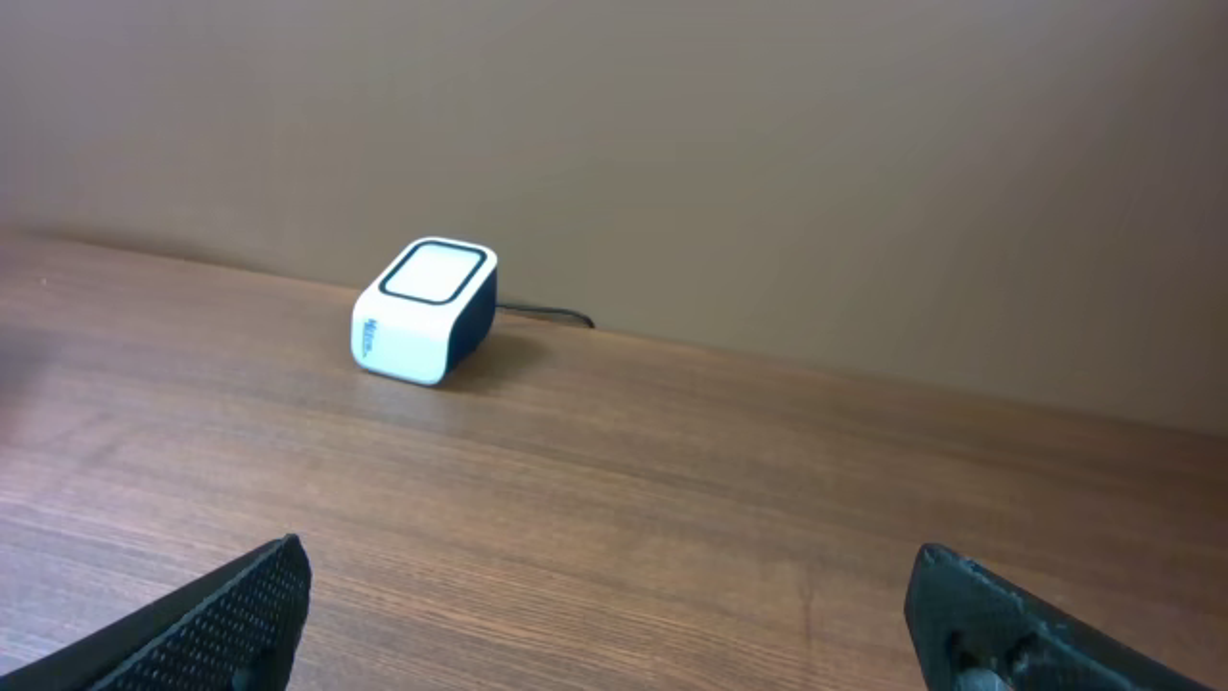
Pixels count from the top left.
For the white barcode scanner, the width is 11 centimeters.
Relative to the camera, the white barcode scanner sits at a depth of 49 centimeters.
